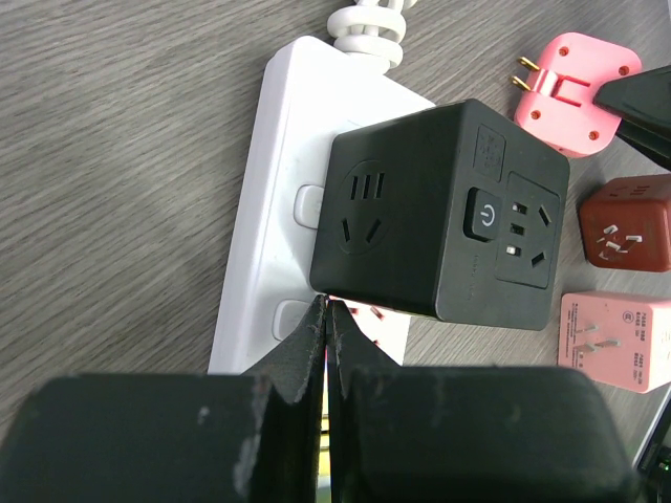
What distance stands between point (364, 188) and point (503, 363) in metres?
0.200

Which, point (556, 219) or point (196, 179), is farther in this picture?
point (196, 179)

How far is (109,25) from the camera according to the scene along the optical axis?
13.5 cm

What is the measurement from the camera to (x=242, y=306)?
0.138 m

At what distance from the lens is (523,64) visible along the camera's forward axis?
0.262m

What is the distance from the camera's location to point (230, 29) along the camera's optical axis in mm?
158

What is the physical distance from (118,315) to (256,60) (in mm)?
111

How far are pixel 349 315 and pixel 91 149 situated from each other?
0.101 metres

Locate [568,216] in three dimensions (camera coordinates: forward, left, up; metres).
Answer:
(0.308, -0.175, 0.028)

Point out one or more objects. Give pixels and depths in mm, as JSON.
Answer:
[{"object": "matte black cube adapter", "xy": [419, 200], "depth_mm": 110}, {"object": "white power strip", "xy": [278, 189], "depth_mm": 139}]

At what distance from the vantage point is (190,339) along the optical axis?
157 mm

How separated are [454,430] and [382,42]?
0.168 meters

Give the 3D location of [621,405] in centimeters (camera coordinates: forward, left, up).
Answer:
(38.6, -27.0, -14.4)

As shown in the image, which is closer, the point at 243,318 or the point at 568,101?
the point at 243,318

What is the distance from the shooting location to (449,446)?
0.030 metres

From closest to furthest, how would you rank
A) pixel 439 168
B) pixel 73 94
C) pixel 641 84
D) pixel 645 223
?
pixel 439 168 → pixel 73 94 → pixel 641 84 → pixel 645 223

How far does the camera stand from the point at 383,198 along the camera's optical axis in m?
0.122

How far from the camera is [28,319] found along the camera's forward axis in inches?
5.05
